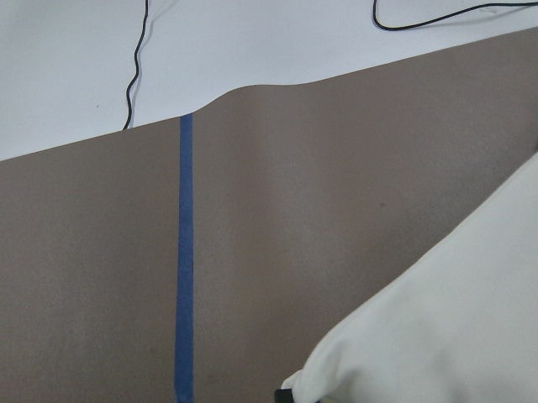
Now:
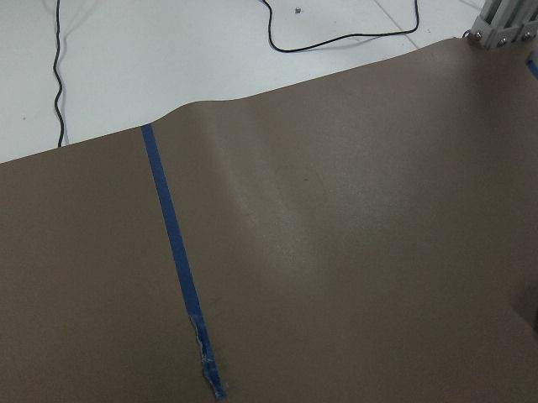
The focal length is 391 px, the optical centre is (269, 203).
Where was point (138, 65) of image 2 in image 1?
[217, 50]
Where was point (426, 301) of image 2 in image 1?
out of view
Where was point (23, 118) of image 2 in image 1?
[97, 105]
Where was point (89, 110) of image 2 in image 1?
[159, 98]
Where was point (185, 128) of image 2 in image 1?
[230, 118]
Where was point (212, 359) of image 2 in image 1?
out of view
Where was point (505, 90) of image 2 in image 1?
out of view
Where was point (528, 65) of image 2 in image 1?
out of view
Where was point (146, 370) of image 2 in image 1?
out of view
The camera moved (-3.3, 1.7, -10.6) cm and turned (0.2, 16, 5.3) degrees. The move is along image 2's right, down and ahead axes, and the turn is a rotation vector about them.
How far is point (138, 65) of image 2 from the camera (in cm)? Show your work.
Match in image 1: (217, 50)
Lens distortion: small
Corrected for the turn = (217, 50) rotated by (-0.2, -16, -5.3) degrees = (83, 50)
Shift in x = 83 - 138 = -55 px
Pixels from centre = 83 - 269 = -186 px
Depth = (focal length * move right - pixels from centre * move ahead) / shift = (391 * (-3.3) - (-186) * (-10.6)) / (-55) = (-1290.3 - 1971.6) / (-55) = -3261.9 / (-55) = 59.3 cm
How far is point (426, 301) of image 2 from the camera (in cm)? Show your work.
Match in image 1: out of view, so can't triangulate
Depth by eye ~ 28.3 cm
